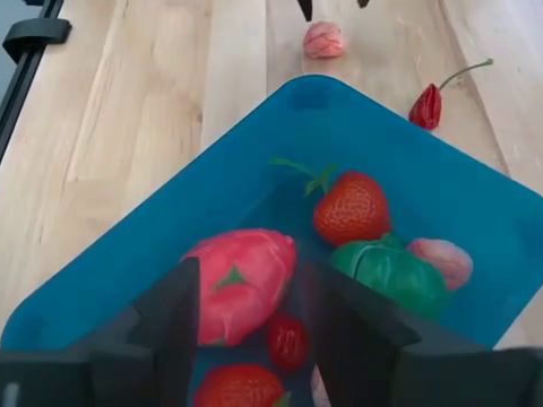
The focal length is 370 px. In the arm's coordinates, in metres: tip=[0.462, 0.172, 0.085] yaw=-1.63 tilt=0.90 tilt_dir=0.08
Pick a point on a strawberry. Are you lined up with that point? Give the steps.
Strawberry: at (351, 208)
Going straight down, the gripper lands at: (268, 311)
Gap right in the image ≈ 0.043 m
Gap up in the image ≈ 0.050 m
Image right, in the arm's axes = (cos(yaw), sin(yaw)) = (cos(-1.63), sin(-1.63)) = (-0.059, -0.998)
Image up, in the arm's axes = (-sin(yaw), cos(yaw)) = (0.998, -0.059)
Move = gap right × image right + gap up × image up = 0.043 × (-0.059, -0.998) + 0.050 × (0.998, -0.059) = (0.047, -0.046) m
Goal = tip + move = (0.462, 0.172) + (0.047, -0.046) = (0.509, 0.126) m
Distance to move = √(0.047² + (-0.046)²) = 0.066 m
Lined up (within 0.02 m)? 0.066 ≥ 0.02, so no
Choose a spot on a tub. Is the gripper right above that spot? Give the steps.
Tub: at (494, 215)
Going straight down, the gripper lands at: (268, 311)
Gap right in the image ≈ 0.096 m
Gap up in the image ≈ 0.034 m
Image right, in the arm's axes = (cos(yaw), sin(yaw)) = (cos(-1.63), sin(-1.63)) = (-0.059, -0.998)
Image up, in the arm's axes = (-sin(yaw), cos(yaw)) = (0.998, -0.059)
Move = gap right × image right + gap up × image up = 0.096 × (-0.059, -0.998) + 0.034 × (0.998, -0.059) = (0.028, -0.098) m
Goal = tip + move = (0.462, 0.172) + (0.028, -0.098) = (0.490, 0.074) m
Distance to move = √(0.028² + (-0.098)²) = 0.102 m
Lined up (within 0.02 m)? 0.102 ≥ 0.02, so no
